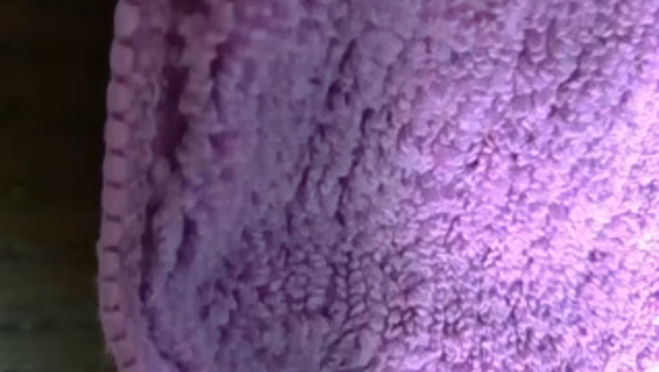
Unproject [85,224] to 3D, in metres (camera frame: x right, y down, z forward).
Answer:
(-0.023, 0.004, 0.062)

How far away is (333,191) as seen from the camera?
0.230 ft

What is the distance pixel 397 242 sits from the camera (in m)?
0.08

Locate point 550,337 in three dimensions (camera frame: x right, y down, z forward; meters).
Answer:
(0.036, 0.025, 0.111)

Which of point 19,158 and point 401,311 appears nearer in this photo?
point 19,158

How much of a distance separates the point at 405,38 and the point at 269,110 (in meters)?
0.01

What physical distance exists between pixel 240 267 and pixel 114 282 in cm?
1.6

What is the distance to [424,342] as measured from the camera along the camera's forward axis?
0.09 metres

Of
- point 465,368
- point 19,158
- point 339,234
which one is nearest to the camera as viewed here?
point 19,158

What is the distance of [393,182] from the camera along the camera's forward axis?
74 mm

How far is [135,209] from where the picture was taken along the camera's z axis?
61mm

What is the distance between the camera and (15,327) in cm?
6.4

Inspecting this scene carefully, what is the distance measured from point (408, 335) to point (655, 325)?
6.7 cm

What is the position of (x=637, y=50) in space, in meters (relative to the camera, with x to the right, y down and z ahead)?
(0.036, -0.016, 0.082)

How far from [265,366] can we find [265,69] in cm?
3.8

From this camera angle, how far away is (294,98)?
62 millimetres

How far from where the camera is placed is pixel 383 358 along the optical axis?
0.09 m

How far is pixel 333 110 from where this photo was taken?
0.06 meters

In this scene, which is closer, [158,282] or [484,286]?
[158,282]

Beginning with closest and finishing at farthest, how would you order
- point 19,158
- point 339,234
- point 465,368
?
point 19,158
point 339,234
point 465,368

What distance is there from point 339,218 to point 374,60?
0.062 feet

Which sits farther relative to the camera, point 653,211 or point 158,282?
point 653,211
